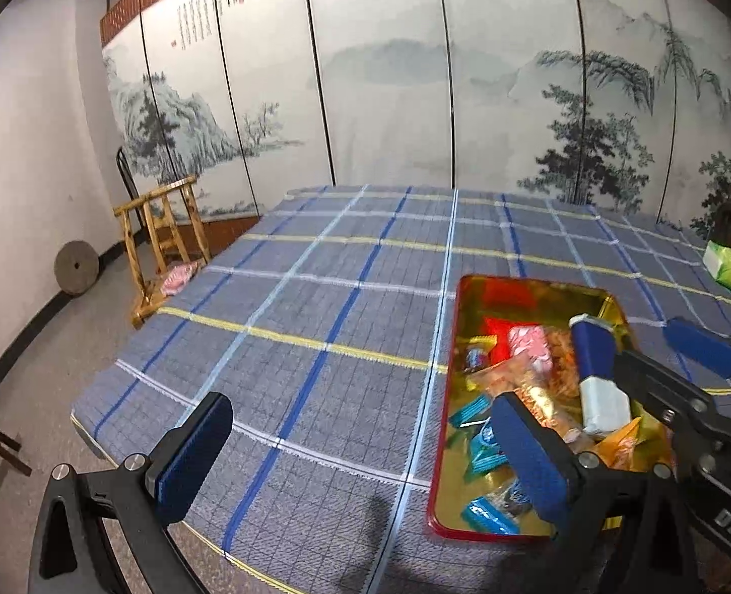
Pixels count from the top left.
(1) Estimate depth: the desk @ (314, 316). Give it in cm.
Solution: 34.2 centimeters
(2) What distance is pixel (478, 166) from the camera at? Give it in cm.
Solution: 103.6 centimeters
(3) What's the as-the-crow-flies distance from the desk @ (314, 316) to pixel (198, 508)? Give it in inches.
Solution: 9.1 inches
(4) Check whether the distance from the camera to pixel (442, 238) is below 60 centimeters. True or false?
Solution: True
